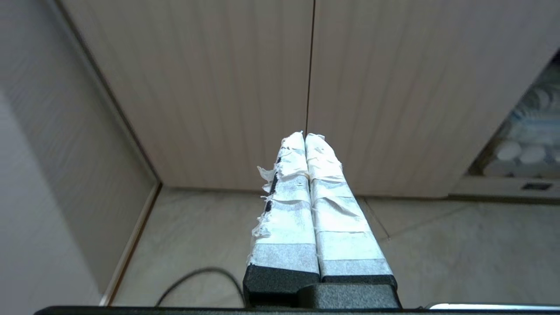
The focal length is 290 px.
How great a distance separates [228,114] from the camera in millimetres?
655

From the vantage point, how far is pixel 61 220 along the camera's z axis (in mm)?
570

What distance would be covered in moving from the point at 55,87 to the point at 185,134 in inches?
10.58

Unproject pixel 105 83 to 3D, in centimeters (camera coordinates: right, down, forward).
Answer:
(-39.9, -17.9, 64.9)

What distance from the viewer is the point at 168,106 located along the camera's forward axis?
0.65 meters

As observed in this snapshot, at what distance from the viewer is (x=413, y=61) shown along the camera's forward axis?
529mm

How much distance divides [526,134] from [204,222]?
0.90 metres

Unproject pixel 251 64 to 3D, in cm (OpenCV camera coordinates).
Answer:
(-5.6, -18.8, 55.4)

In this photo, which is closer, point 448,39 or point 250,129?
point 448,39

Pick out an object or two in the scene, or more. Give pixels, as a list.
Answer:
- black cable (209, 269)

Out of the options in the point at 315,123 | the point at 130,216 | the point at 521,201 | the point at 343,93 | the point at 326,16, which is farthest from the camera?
the point at 521,201

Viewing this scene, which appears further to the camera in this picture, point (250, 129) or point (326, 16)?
point (250, 129)

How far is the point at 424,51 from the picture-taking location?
51.1 cm

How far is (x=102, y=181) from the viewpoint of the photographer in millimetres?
681

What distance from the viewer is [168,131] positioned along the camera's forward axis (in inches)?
27.95

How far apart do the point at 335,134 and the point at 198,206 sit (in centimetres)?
49.7

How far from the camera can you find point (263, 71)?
56.3 cm

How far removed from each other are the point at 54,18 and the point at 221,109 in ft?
1.14
